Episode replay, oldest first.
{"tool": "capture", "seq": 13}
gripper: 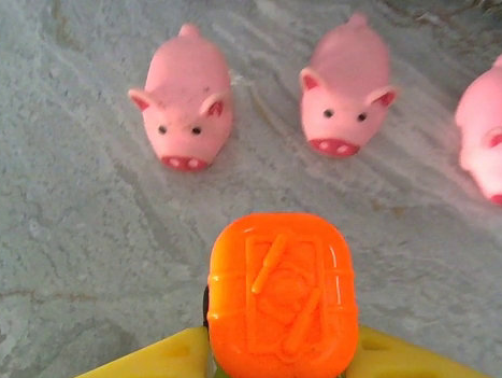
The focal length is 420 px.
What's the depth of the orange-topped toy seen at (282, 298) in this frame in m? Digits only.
0.067

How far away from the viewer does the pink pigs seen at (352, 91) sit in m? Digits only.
0.137

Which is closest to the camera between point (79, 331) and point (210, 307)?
point (210, 307)

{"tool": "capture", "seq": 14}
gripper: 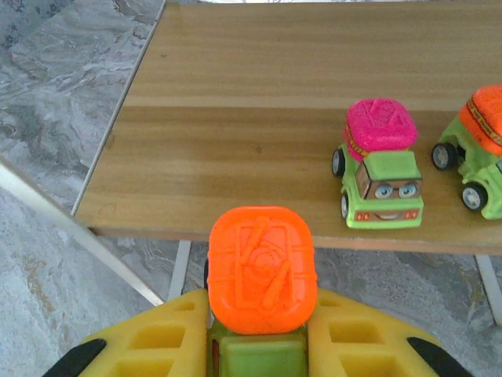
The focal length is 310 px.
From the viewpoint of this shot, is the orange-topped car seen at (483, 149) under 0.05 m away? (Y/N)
N

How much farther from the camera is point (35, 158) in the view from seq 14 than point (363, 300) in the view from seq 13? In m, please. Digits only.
0.237

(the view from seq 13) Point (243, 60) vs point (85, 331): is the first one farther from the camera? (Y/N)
Y

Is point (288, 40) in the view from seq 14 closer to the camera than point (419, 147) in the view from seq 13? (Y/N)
N

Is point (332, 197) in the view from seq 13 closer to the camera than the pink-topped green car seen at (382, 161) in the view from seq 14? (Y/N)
N

